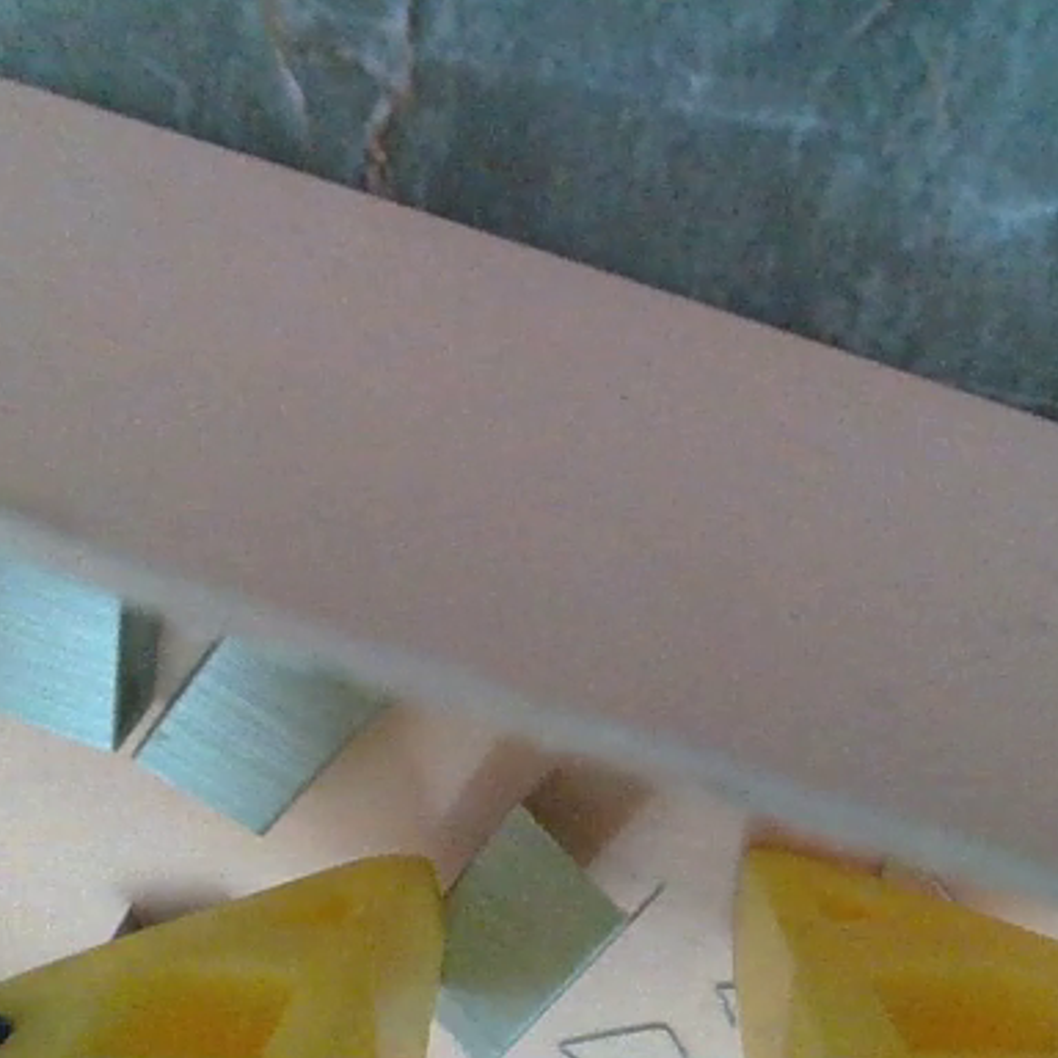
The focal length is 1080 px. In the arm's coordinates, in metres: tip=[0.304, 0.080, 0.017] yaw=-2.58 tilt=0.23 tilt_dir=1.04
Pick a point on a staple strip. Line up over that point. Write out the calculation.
Staple strip: pixel (513, 932)
Where the gripper would land: (588, 900)
Error right in the image: about -0.005 m
Error up in the image: about 0.001 m
Image right, in the arm's axes = (cos(yaw), sin(yaw)) = (cos(-2.58), sin(-2.58)) = (-0.846, -0.533)
Image up, in the arm's axes = (-sin(yaw), cos(yaw)) = (0.533, -0.846)
Move = error right * image right + error up * image up = -0.005 * (-0.846, -0.533) + 0.001 * (0.533, -0.846) = (0.005, 0.002) m
Goal = tip + move = (0.304, 0.080) + (0.005, 0.002) = (0.309, 0.082) m
Distance to move = sqrt(0.005^2 + 0.002^2) = 0.005 m
Lined up to begin with (within 0.02 m)? 0.005 < 0.02, so yes
